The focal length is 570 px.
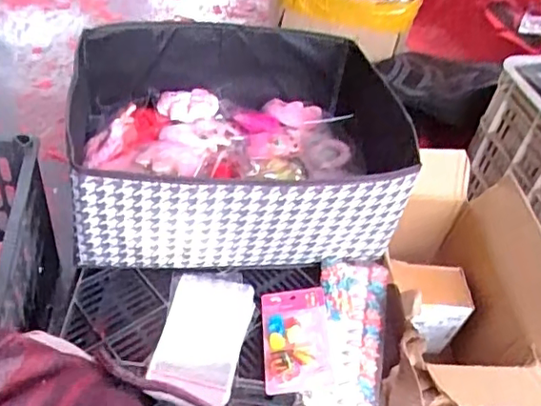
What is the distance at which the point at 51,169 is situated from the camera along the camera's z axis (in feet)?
3.635

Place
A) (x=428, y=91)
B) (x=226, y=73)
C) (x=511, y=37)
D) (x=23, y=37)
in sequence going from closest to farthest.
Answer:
1. (x=226, y=73)
2. (x=428, y=91)
3. (x=511, y=37)
4. (x=23, y=37)

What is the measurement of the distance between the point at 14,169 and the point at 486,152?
821 millimetres

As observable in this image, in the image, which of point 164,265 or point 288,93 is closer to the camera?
point 164,265

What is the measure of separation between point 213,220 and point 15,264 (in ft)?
0.982

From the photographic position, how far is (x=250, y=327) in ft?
2.343

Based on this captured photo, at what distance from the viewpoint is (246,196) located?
0.632m

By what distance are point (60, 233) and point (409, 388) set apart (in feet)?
2.364

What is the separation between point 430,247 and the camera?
3.240 feet

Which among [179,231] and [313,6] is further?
[313,6]

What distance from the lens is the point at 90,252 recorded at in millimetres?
700

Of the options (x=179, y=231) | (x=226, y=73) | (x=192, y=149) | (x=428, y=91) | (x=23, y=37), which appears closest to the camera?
(x=179, y=231)

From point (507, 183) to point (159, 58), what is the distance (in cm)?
54.5

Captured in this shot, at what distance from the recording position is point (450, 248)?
98.4cm

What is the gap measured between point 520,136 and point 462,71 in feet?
0.968

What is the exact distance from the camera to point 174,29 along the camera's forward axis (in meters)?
0.829

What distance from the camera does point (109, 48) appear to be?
2.630 feet

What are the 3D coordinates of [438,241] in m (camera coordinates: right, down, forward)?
(0.278, 0.065, 0.979)

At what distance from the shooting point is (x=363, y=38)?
1205 millimetres

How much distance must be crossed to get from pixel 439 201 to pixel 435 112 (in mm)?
402

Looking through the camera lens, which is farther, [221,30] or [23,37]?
[23,37]

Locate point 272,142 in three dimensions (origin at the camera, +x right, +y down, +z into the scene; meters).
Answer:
(0.003, -0.088, 0.848)

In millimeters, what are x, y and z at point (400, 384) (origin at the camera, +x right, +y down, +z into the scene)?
(157, 220, 701)
